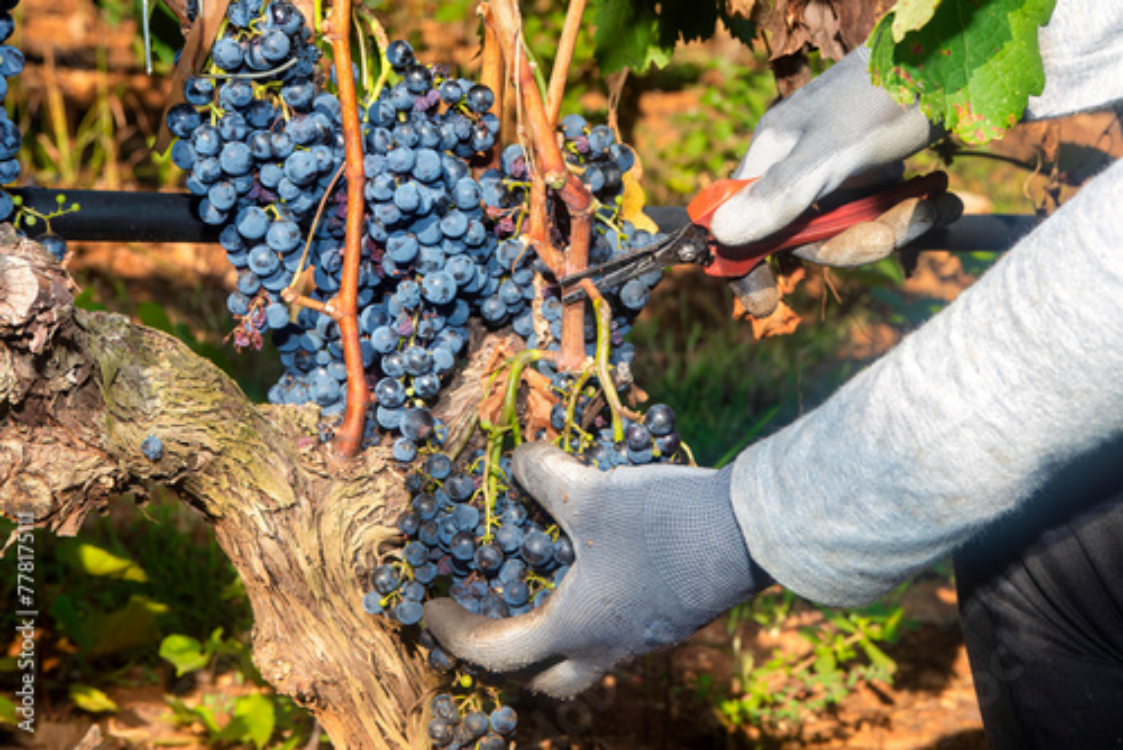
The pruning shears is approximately 0.047 metres in width.
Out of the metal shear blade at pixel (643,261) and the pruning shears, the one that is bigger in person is the pruning shears.
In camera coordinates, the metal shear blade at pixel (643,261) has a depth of 0.752 metres.
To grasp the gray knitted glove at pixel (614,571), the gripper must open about 0.106 metres.
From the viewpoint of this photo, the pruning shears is 0.804 metres away.
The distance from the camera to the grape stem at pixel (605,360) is 0.717 metres.
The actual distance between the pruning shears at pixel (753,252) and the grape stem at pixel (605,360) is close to 0.131 metres.
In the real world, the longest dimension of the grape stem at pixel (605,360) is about 0.076 metres.
